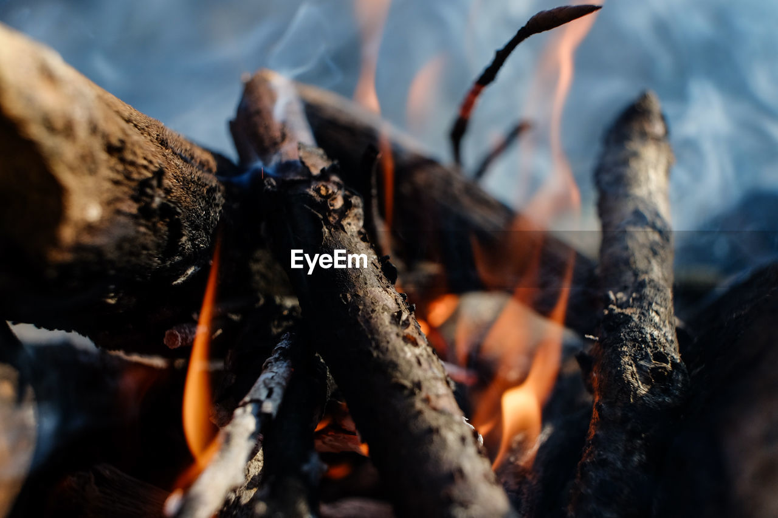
the thin twig at (503, 54) width	0.5 cm
width of the charred log at (377, 349) in scene	3.3 cm
the wood log at (632, 320) physical width	3.1 cm
